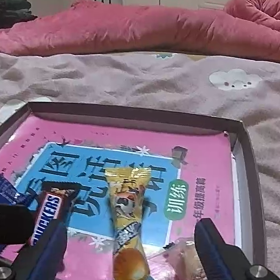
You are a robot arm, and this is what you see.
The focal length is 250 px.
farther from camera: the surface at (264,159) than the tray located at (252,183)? Yes.
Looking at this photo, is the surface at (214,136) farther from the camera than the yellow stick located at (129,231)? Yes.
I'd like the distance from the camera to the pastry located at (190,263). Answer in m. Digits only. 0.136
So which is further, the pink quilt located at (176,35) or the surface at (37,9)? surface at (37,9)
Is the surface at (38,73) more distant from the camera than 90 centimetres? No.
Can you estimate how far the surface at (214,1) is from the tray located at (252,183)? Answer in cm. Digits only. 250.5
